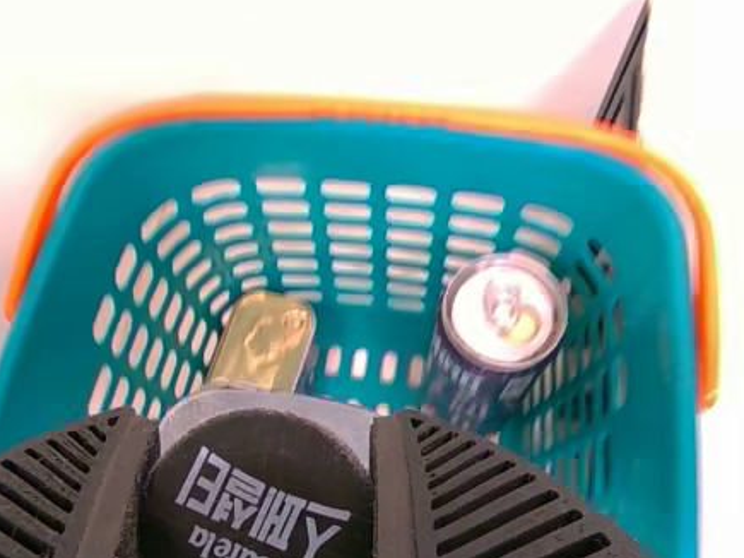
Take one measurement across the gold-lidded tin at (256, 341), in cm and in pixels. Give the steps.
True size ≈ 5.7 cm
Edges: (223, 336), (311, 350)
Size in pixels = sqrt((311 - 223)^2 + (350 - 336)^2) = 89 px
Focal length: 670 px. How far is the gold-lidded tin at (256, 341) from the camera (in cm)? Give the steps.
Distance = focal length * true size / size in pixels = 670 * 5.7 / 89 = 42.9 cm
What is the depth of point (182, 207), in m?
0.352
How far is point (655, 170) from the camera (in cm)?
26.6
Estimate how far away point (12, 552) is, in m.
0.084
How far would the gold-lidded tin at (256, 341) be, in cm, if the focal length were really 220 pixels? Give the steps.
Distance = focal length * true size / size in pixels = 220 * 5.7 / 89 = 14.1 cm
